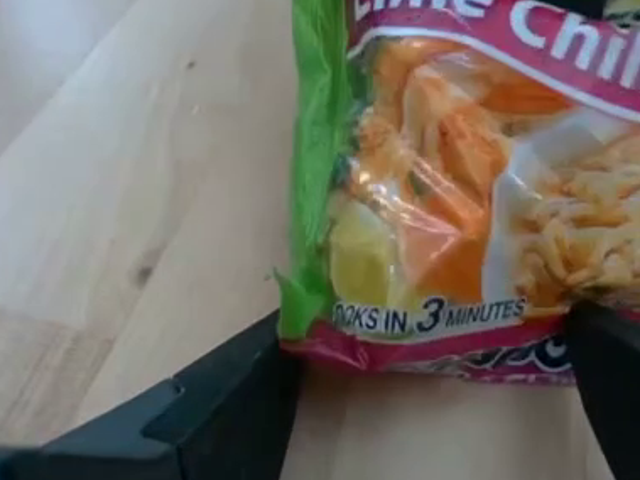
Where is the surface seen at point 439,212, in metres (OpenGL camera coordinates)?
(0.020, 0.005, -0.089)

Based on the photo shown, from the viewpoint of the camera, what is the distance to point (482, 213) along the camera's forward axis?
0.089m

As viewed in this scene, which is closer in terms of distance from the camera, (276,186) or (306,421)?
(306,421)

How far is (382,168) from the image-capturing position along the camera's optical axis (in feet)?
0.304

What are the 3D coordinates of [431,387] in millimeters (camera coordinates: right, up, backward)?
(22, -28, -103)

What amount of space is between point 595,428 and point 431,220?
5.1 cm

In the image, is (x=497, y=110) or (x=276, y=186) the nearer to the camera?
(x=497, y=110)

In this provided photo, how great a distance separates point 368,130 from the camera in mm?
96

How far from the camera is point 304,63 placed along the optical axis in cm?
10.7

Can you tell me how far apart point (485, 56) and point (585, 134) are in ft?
0.075

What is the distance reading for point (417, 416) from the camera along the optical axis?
100 millimetres

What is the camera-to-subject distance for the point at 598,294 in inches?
3.68

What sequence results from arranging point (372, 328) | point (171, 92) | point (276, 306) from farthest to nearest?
point (171, 92), point (276, 306), point (372, 328)

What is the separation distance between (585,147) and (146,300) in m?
0.088

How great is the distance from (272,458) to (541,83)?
7.9cm

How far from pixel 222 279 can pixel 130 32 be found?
0.086m

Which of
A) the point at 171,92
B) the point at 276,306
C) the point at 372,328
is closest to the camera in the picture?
the point at 372,328

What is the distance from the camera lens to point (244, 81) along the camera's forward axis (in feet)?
0.492

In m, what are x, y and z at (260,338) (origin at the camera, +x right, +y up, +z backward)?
(-0.009, -0.016, -0.092)

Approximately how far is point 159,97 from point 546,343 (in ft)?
0.362

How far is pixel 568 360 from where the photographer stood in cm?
10.4

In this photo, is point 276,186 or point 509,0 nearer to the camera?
point 509,0

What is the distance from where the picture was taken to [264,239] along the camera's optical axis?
0.121 m
